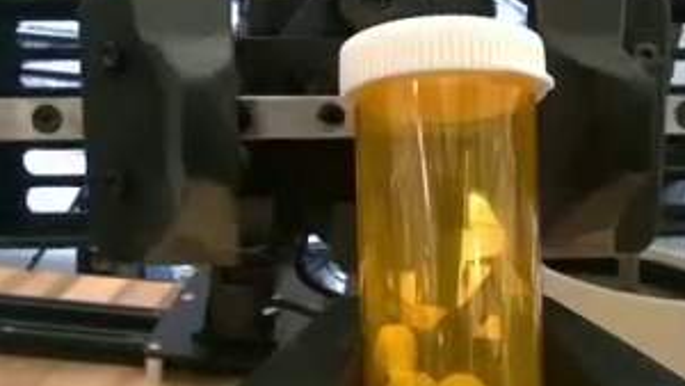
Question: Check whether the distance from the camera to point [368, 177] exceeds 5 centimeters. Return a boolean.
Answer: true

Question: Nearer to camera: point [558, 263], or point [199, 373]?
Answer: point [558, 263]

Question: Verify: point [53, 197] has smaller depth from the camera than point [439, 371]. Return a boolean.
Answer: false

